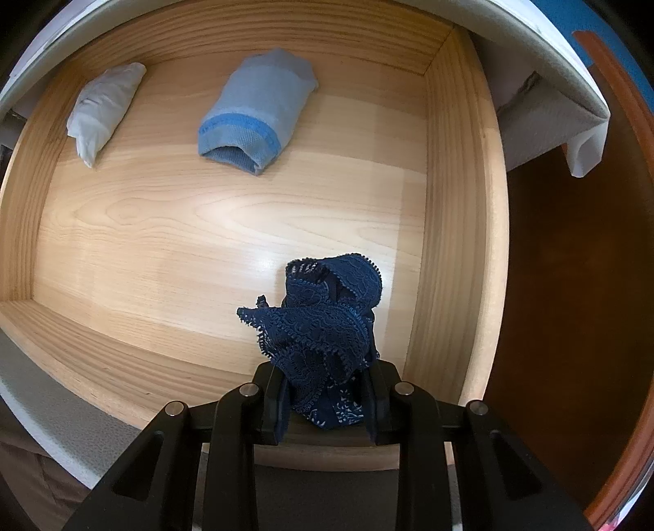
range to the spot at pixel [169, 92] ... 13 centimeters
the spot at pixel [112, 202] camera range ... 13 centimeters
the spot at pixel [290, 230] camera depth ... 14 centimeters
